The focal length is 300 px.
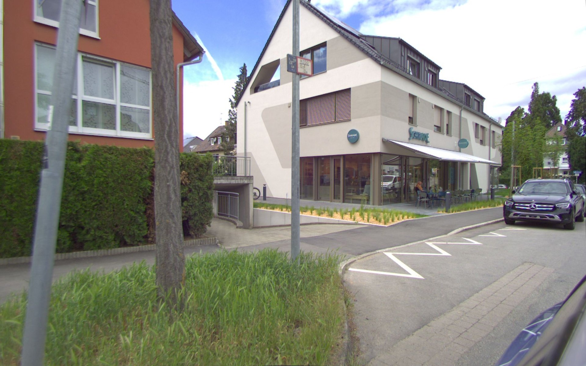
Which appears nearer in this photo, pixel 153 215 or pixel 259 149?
pixel 153 215

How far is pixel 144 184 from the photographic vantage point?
5572mm

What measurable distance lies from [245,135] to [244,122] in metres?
1.10

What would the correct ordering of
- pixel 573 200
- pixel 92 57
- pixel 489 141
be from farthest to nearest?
1. pixel 489 141
2. pixel 573 200
3. pixel 92 57

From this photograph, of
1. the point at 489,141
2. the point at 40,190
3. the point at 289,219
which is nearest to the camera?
the point at 40,190

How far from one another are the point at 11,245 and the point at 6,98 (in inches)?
196

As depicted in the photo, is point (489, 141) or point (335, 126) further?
point (489, 141)

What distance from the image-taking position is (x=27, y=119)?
779cm

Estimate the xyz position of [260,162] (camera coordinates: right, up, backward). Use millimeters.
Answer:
(-2056, 1171, -22034)

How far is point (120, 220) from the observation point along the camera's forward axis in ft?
17.7

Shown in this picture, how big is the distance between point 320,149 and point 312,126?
1518 millimetres

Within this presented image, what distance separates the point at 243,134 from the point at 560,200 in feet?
61.9

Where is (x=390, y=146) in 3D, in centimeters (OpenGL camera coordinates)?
(530, 167, -1579)

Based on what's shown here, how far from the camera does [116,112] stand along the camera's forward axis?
923 centimetres

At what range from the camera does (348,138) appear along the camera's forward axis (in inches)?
650

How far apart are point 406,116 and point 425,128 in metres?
2.75

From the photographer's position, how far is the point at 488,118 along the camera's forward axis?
2917 cm

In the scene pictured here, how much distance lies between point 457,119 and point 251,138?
51.8 ft

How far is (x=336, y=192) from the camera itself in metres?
20.0

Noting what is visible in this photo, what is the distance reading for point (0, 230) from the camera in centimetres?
451

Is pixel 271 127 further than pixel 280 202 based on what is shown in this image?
Yes

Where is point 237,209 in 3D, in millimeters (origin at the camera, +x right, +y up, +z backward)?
(-1735, -968, -10262)

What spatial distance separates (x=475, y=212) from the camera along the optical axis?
515 inches
